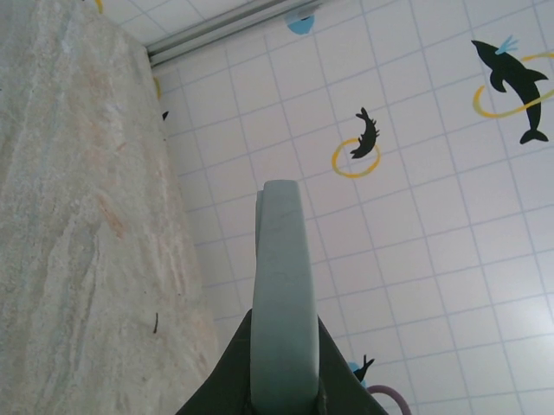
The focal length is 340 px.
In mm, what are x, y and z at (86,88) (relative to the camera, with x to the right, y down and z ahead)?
(-229, -145, 405)

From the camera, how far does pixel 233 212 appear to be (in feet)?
2.05

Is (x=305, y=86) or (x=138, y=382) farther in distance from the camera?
(x=305, y=86)

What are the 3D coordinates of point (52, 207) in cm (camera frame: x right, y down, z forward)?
(-21.1, -0.1, 31.6)

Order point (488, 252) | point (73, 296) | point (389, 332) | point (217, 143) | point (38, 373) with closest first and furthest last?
1. point (38, 373)
2. point (73, 296)
3. point (488, 252)
4. point (389, 332)
5. point (217, 143)

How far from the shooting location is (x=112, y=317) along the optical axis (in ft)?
1.16

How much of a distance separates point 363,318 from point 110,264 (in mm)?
414

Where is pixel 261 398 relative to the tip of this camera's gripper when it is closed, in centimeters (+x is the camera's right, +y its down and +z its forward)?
(-0.4, 0.1, -3.4)

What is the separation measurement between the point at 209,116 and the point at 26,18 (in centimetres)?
31.3

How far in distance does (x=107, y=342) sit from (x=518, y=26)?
0.70 metres

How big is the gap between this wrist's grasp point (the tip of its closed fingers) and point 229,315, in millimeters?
568

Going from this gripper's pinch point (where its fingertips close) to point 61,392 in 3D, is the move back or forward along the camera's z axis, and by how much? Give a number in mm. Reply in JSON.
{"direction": "forward", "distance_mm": 183}

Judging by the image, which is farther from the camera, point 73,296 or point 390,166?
point 390,166

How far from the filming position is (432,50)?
1.783 ft

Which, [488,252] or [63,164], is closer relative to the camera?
[63,164]

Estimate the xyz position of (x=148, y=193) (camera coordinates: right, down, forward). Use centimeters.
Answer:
(-17.9, -2.2, 47.5)

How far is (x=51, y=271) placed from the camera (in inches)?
11.73

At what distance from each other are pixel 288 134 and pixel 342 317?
334mm

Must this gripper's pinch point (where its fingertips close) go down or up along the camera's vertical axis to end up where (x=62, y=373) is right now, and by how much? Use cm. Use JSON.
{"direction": "down", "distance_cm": 10.6}

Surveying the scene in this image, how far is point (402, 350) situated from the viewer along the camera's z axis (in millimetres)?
570

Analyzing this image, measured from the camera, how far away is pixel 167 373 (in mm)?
412

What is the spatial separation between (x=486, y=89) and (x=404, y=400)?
0.53m

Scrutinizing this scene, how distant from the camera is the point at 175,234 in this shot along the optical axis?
515mm

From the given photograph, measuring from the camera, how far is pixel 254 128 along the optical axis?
0.61 meters

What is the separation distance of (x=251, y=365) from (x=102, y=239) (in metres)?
0.36

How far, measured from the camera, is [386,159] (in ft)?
1.85

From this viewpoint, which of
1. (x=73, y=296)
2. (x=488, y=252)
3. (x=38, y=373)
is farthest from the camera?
(x=488, y=252)
